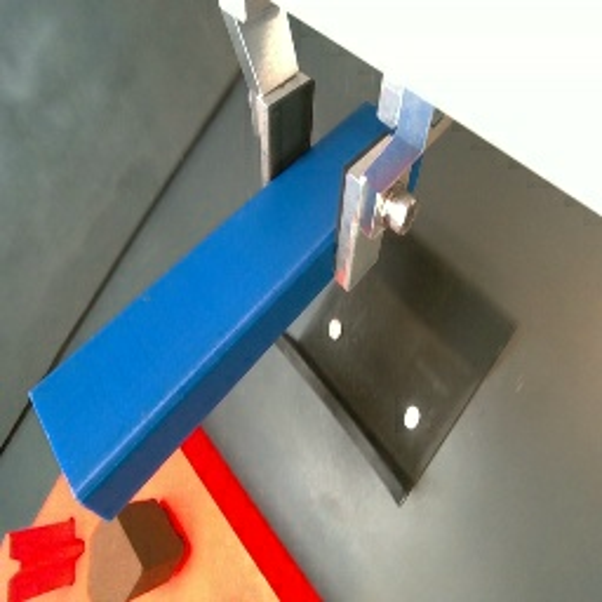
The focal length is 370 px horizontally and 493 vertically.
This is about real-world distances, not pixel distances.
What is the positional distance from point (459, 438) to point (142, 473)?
0.218 m

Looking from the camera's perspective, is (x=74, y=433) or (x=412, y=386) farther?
(x=412, y=386)

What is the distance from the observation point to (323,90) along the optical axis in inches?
14.01

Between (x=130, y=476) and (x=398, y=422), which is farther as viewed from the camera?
(x=398, y=422)

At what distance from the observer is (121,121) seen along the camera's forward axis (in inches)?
14.63

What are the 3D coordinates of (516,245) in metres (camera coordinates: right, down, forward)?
(0.163, -0.032, 0.267)

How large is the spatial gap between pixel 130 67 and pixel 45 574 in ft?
1.113

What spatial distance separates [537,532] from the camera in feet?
0.754

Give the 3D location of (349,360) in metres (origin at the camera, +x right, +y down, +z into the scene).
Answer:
(0.043, 0.033, 0.287)

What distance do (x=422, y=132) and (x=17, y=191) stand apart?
405 millimetres

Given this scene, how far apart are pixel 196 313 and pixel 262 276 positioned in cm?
2.4

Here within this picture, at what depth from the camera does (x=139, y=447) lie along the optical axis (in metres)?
0.106

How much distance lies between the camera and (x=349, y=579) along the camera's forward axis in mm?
263

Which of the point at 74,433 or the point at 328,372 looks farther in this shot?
the point at 328,372

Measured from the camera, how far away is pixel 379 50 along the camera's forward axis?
0.260 feet

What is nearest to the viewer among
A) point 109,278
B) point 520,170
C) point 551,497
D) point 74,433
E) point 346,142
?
point 74,433

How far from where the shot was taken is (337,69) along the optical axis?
13.96 inches

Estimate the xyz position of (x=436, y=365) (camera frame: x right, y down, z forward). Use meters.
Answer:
(0.102, 0.033, 0.264)

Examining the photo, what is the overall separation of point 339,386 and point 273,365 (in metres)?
0.062

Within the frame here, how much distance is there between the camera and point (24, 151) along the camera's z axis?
0.356m

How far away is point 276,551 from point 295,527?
0.020m

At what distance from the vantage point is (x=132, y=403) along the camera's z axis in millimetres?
108

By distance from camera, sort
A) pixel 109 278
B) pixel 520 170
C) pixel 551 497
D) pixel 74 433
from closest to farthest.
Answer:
1. pixel 74 433
2. pixel 551 497
3. pixel 520 170
4. pixel 109 278
